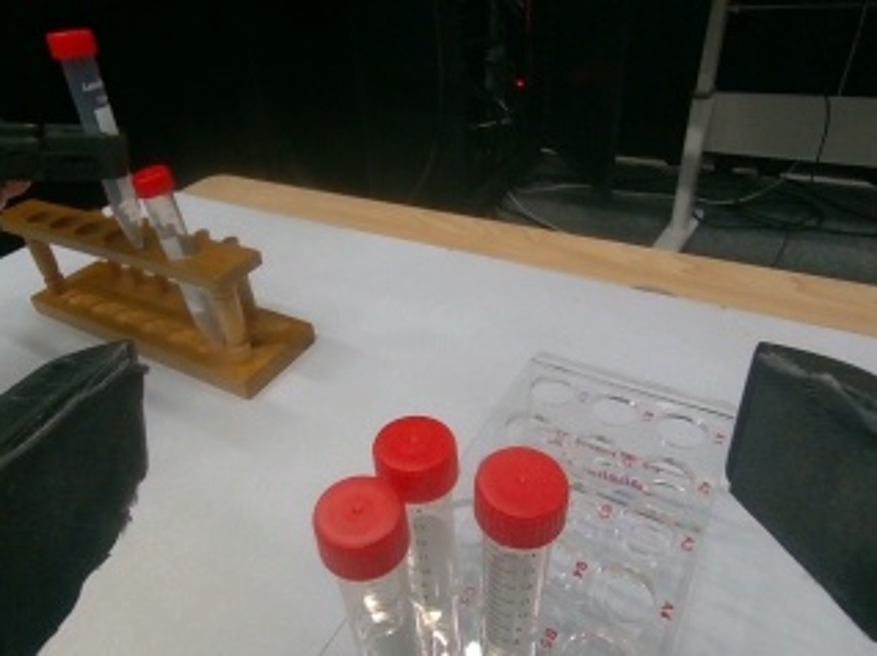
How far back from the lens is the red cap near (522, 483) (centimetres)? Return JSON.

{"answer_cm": 13.3}

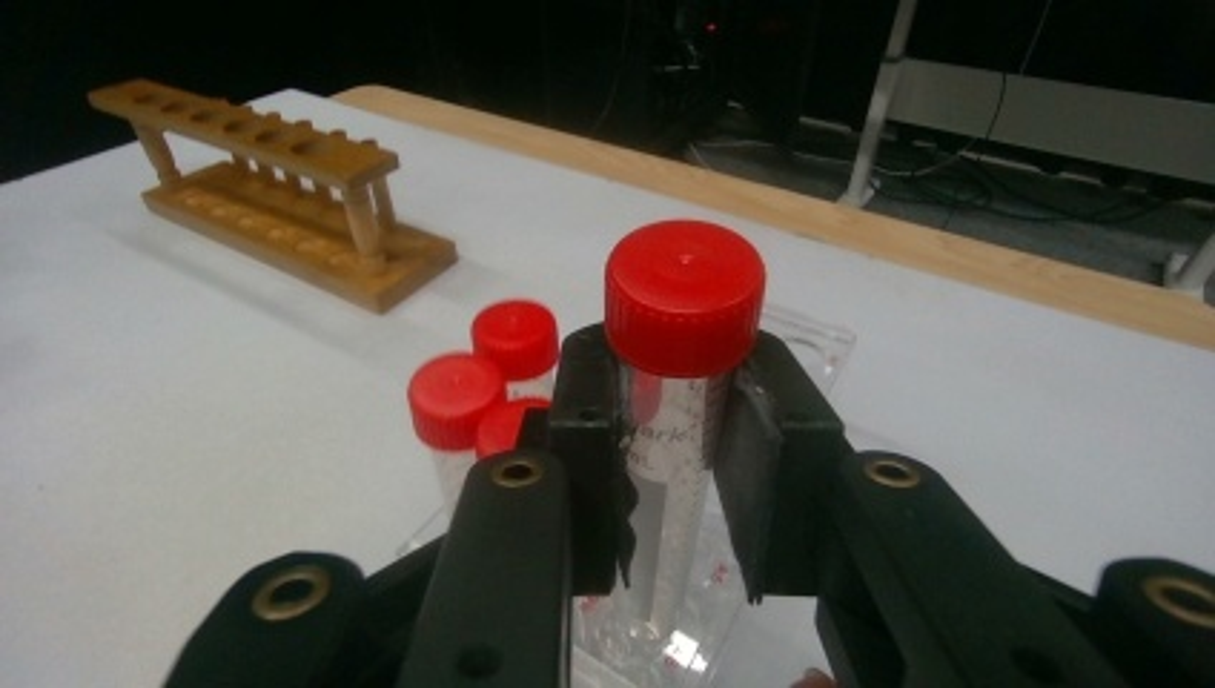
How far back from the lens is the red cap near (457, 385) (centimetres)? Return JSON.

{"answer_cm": 13.4}

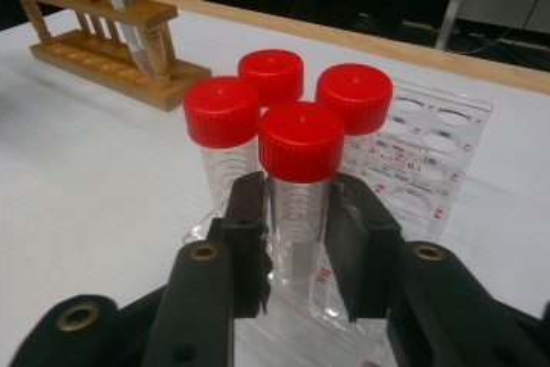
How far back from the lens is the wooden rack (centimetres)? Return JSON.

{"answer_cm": 38.7}

